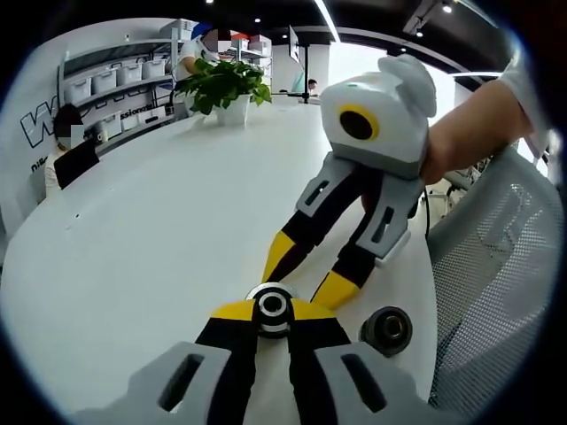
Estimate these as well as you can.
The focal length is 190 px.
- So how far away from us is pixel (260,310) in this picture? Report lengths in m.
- about 0.119 meters
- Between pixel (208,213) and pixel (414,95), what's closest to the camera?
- pixel (414,95)
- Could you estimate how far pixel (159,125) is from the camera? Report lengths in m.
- about 2.002 meters
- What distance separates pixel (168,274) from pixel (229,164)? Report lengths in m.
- about 0.260 meters
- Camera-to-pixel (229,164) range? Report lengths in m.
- about 0.360 meters
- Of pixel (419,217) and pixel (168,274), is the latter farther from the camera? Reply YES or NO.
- NO
